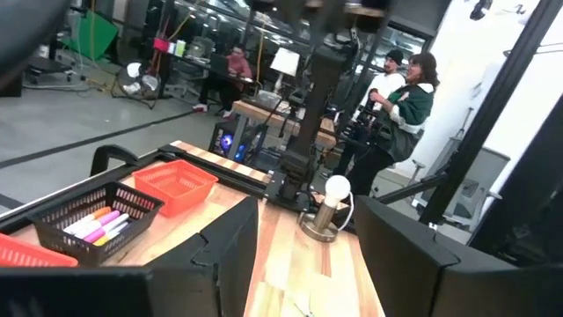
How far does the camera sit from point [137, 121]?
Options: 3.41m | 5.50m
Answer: 3.41m
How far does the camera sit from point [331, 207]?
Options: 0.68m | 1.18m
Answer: 0.68m
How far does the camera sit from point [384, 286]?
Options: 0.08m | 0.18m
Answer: 0.08m
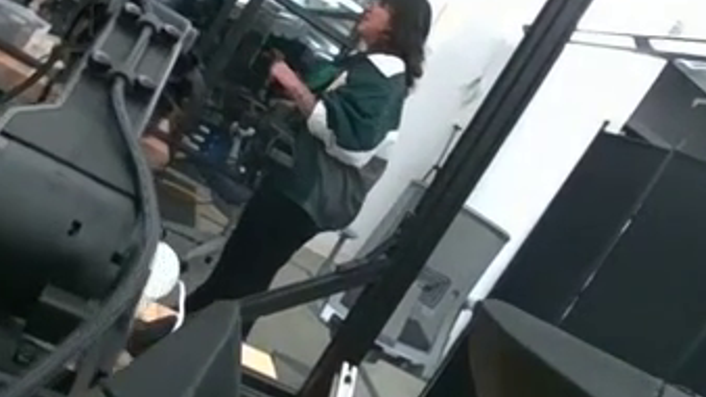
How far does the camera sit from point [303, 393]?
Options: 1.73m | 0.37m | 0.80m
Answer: 0.80m
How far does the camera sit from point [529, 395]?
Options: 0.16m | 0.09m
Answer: 0.09m
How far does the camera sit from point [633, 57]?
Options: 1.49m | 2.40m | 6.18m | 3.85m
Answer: 3.85m
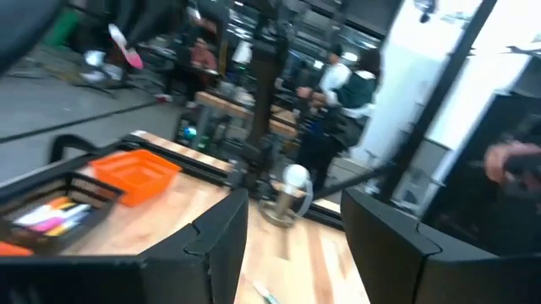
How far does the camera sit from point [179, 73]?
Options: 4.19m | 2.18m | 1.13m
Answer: 4.19m
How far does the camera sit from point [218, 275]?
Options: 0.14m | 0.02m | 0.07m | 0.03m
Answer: 0.07m
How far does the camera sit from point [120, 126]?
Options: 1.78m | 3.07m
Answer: 3.07m
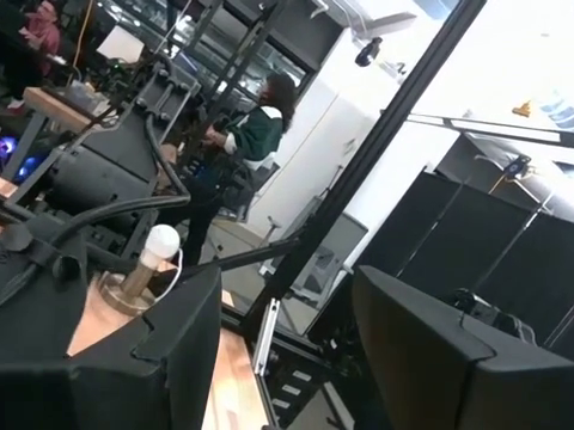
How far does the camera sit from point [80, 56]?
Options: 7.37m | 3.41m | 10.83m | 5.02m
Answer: 3.41m
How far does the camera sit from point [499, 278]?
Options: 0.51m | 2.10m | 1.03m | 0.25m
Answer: 2.10m
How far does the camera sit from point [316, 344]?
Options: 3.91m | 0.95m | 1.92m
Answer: 0.95m
